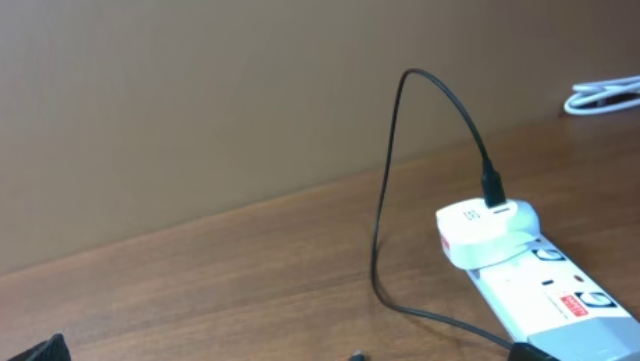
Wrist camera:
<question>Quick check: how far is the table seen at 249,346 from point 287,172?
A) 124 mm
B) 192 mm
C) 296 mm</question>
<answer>C</answer>
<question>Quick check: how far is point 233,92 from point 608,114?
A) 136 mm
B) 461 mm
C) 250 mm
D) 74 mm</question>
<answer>B</answer>
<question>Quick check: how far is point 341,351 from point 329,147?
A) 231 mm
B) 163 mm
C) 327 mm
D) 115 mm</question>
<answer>C</answer>
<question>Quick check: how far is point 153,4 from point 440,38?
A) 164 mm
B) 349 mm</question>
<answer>B</answer>
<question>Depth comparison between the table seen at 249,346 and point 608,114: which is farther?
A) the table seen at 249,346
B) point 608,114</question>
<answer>B</answer>
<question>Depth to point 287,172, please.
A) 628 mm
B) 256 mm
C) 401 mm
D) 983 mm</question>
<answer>A</answer>
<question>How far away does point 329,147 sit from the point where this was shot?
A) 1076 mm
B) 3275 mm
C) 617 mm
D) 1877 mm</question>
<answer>C</answer>
